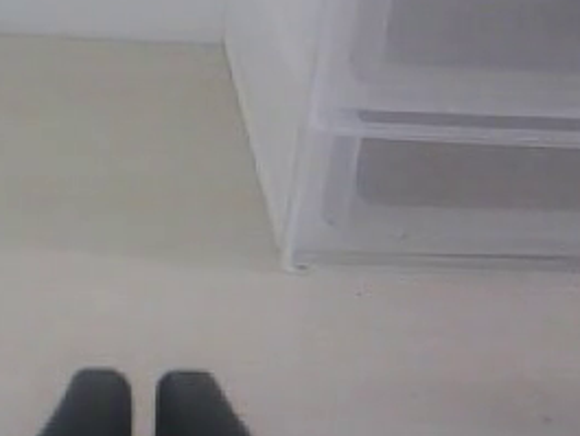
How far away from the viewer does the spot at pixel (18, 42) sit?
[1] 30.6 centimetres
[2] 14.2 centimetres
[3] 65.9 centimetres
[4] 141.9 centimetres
3
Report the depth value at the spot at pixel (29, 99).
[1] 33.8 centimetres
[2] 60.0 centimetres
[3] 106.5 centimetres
2
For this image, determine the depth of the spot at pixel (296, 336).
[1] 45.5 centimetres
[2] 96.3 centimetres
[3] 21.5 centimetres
1
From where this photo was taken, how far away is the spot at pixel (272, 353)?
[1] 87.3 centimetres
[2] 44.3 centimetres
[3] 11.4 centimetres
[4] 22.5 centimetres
2
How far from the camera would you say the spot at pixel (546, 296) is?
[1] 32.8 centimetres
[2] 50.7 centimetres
2
